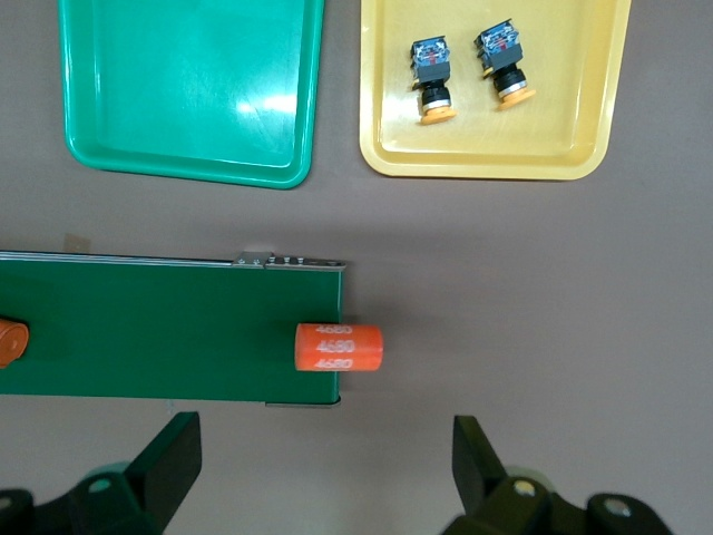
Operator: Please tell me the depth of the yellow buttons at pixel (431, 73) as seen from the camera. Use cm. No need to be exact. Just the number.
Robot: 43
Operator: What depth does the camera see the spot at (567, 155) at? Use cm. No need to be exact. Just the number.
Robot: 48
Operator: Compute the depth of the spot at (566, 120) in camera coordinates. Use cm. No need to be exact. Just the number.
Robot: 47
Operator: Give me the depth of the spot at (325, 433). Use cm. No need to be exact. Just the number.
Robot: 56
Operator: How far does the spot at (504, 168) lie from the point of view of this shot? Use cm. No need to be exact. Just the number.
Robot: 46
